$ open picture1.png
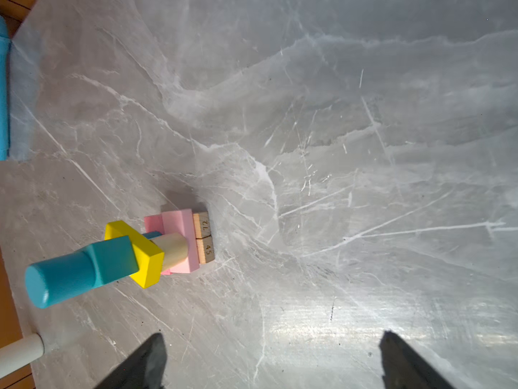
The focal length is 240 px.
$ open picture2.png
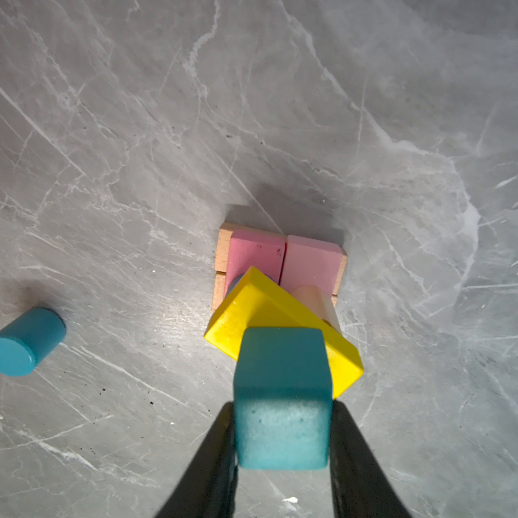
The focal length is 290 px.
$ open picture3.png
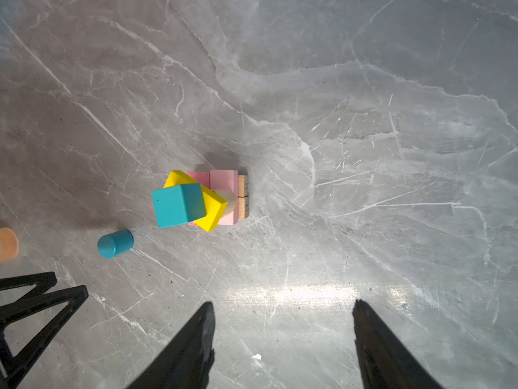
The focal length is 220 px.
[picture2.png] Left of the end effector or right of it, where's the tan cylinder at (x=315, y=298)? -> right
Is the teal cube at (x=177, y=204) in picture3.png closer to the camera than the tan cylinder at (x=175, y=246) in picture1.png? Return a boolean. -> true
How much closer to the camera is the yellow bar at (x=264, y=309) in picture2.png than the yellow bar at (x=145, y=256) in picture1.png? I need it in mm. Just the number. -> 90
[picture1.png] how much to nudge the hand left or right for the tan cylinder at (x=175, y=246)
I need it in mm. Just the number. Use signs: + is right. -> -89
